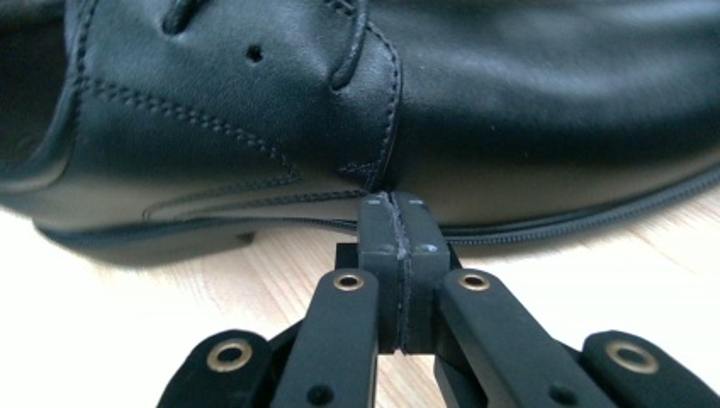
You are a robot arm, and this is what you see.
Judging by eye, point <530, 136> is 98mm from the camera.
Judging by eye, point <445, 46> is 96mm from the camera.
Judging by eye, point <201, 328> is 154mm from the camera.
Judging by eye, point <114, 374> is 154mm from the camera.
Judging by eye, point <316, 72> is 87mm from the camera.
Judging by eye, point <440, 344> is 76mm from the camera.
Point <260, 160> is at a depth of 94mm.
As the crow flies, point <440, 344> to point <530, 136> is 59mm.
